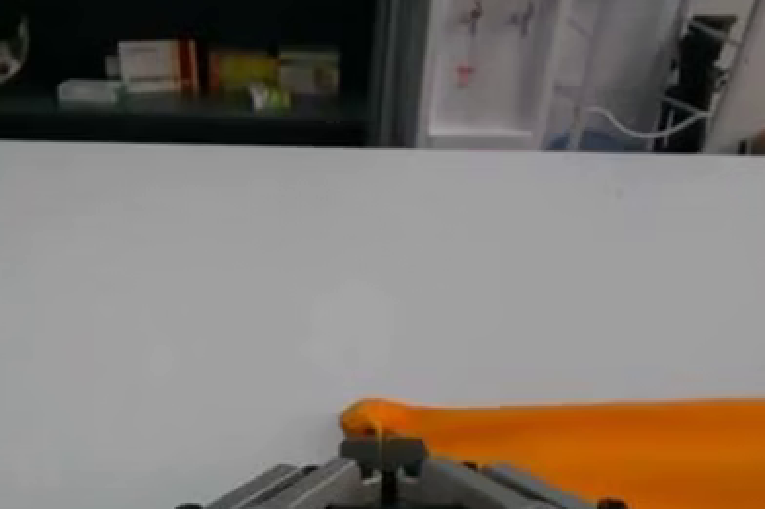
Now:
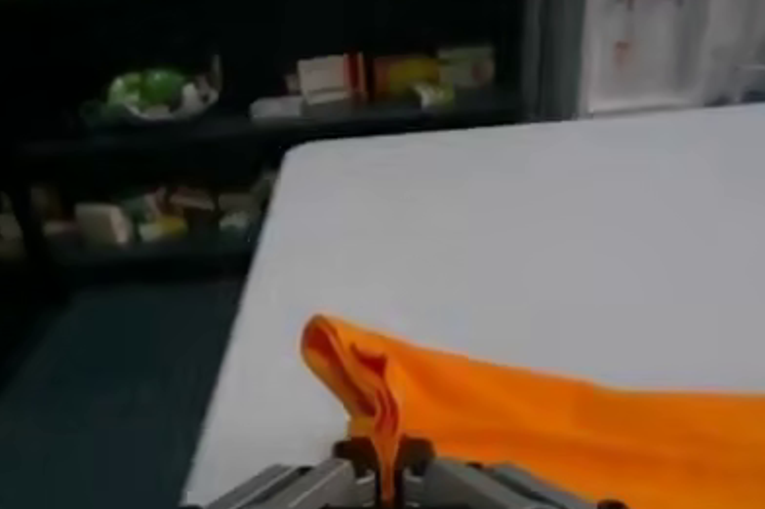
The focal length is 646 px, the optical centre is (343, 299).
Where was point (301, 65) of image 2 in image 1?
[123, 46]
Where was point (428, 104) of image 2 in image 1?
[261, 107]
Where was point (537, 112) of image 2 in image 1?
[384, 131]
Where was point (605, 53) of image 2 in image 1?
[448, 75]
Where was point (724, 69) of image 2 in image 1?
[566, 108]
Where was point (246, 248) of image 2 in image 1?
hidden
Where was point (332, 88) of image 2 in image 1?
[158, 77]
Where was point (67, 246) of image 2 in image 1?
out of view
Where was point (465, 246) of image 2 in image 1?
[50, 332]
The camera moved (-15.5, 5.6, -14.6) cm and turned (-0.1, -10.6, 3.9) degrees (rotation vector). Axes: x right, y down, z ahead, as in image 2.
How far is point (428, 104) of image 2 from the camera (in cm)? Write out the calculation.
Same point in image 1: (261, 107)
Lens distortion: small
With the camera's turn undone = (261, 107) rotated by (0.1, 10.6, -3.9) degrees = (368, 109)
Disparity in x = 368 - 428 = -60 px
Pixels from centre = 368 - 343 = 25 px
Depth = (focal length * move right - pixels from centre * move ahead) / disparity = (646 * (-15.5) - 25 * (-14.6)) / (-60) = (-10013 - (-365)) / (-60) = -9648 / (-60) = 160.8 cm
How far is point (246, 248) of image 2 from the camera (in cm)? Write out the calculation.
Same point in image 1: hidden, so can't triangulate
Depth: about 184.3 cm
